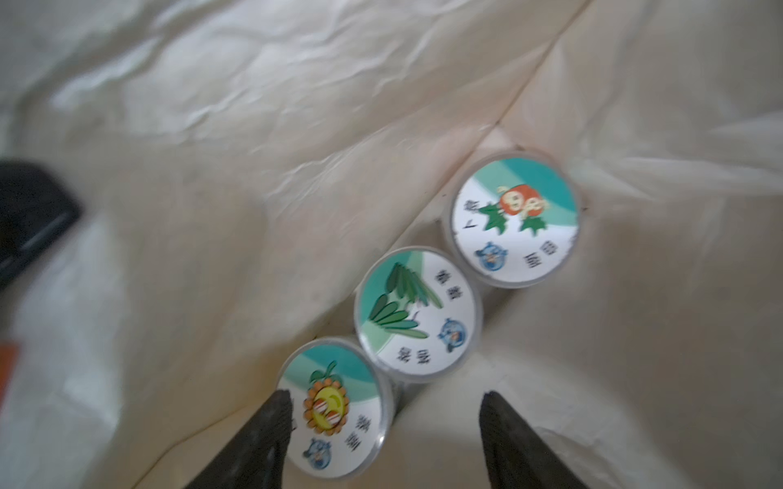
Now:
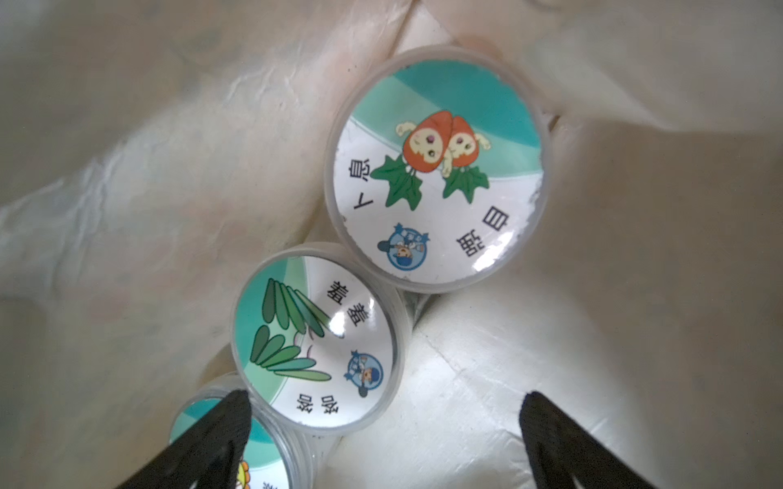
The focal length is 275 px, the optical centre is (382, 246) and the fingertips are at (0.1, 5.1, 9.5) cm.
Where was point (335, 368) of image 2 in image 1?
[432, 329]
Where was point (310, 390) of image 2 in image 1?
[410, 345]
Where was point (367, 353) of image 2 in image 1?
[456, 321]
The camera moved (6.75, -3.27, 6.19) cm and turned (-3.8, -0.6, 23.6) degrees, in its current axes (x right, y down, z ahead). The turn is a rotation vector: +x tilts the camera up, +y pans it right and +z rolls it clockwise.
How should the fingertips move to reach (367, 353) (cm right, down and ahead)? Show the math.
Same point in image 1: (456, 321)
Lens distortion: small
Corrected for the turn = (456, 321) rotated by (3.8, 0.6, -23.6) degrees = (478, 267)
Shift in x = 478 - 367 = 111 px
Pixels from centre = 478 - 382 = 96 px
Depth = (focal length * move right - pixels from centre * move ahead) / shift = (275 * 6.75 - 96 * 6.19) / 111 = (1856.25 - 594.24) / 111 = 1262.01 / 111 = 11.4 cm
Right of the camera: about -0.6 cm
Down from the camera: about 4.2 cm
From the fingertips = (right, down, depth) - fingertips = (-0.6, 4.2, 11.4) - (0.1, 5.1, 9.5) = (-0.7, -0.9, 1.9) cm
Is that point where the fingertips would close? no
